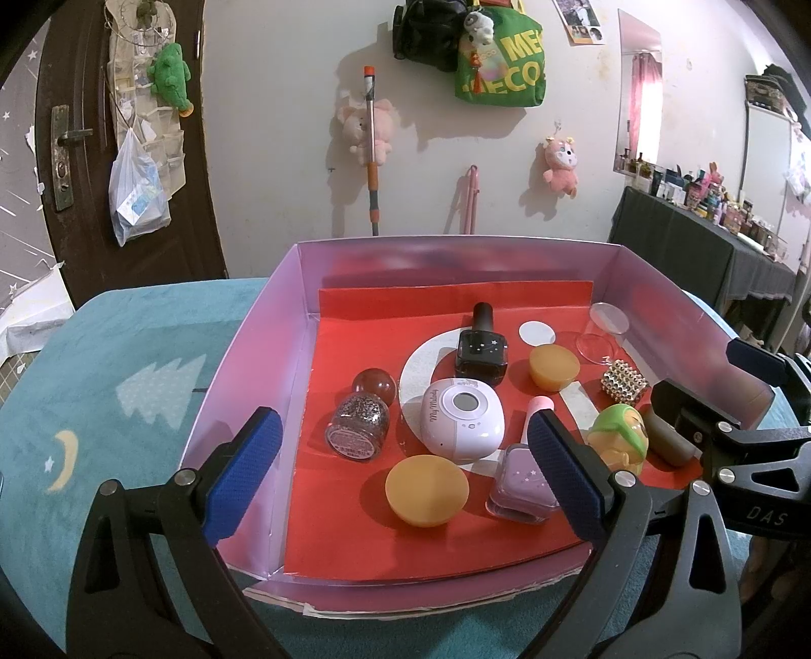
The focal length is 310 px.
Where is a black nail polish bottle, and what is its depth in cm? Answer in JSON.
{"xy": [482, 349], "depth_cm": 19.9}
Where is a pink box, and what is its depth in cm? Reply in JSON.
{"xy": [671, 339], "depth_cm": 19.3}
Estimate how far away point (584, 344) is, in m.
0.23
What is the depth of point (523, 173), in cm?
107.7
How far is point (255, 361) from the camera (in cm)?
14.9
